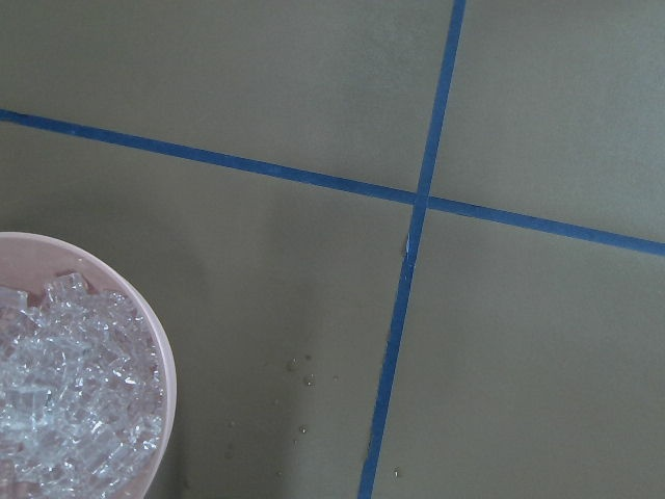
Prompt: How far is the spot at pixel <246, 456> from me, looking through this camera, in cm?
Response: The camera is 36.2 centimetres from the spot at pixel <246, 456>.

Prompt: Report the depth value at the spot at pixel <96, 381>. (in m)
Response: 0.321 metres, roughly.

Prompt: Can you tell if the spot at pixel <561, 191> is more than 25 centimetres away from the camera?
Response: yes

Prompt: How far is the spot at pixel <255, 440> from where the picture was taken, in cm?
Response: 36.3 centimetres or so.

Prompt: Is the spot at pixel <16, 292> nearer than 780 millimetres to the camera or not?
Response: yes

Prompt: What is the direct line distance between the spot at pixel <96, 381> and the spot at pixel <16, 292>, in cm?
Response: 9.3 centimetres

